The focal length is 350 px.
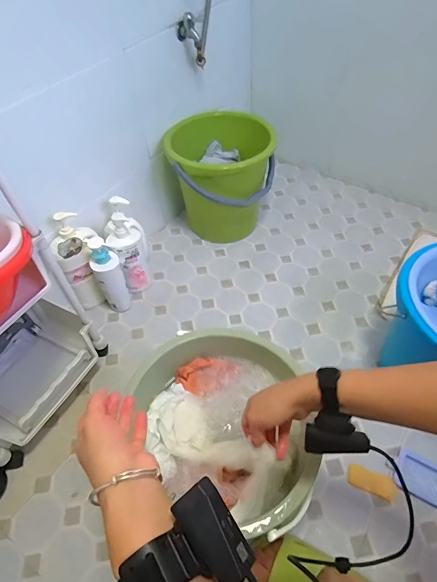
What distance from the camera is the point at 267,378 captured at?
671mm

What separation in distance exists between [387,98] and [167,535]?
1.585 m

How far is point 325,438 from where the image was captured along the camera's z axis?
1.332 ft

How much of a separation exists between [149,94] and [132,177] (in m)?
0.277

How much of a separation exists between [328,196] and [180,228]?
0.571 meters

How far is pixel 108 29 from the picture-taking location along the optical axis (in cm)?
93.3

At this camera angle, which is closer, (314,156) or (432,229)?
(432,229)

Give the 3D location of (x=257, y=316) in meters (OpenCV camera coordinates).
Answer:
(0.111, 0.074, 1.014)

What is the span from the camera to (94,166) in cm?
120.0

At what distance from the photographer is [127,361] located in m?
0.945

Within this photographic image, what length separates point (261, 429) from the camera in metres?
0.461

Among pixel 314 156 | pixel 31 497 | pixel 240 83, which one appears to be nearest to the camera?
pixel 31 497

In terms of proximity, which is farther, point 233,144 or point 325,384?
point 233,144

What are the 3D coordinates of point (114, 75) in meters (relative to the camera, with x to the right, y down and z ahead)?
(-0.306, -0.635, 1.041)

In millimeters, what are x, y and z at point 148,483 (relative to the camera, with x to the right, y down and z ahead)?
(-59, 163, 299)

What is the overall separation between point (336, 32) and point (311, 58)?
206 millimetres

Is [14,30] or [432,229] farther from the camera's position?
[432,229]

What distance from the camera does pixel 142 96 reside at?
1.107 m

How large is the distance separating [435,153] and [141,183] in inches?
49.40

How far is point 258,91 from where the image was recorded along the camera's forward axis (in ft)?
5.454

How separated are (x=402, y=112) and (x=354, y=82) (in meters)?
0.232

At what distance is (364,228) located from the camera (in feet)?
4.018

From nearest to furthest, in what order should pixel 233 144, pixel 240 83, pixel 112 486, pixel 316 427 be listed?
1. pixel 112 486
2. pixel 316 427
3. pixel 233 144
4. pixel 240 83
